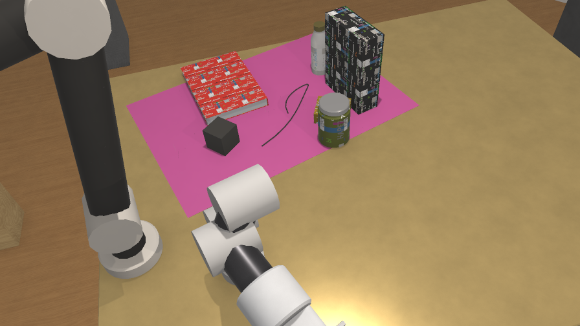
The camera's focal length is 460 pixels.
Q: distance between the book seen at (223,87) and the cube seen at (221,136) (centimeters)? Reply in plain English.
They're about 22.3 cm apart.
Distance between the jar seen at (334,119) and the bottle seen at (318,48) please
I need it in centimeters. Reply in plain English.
About 29.0 cm.
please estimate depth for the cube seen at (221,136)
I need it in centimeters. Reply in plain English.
Roughly 103.8 cm.
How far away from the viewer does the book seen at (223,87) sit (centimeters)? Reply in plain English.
Estimated at 121.0 cm.
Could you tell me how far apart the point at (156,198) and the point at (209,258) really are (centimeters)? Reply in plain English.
They're about 48.9 cm apart.
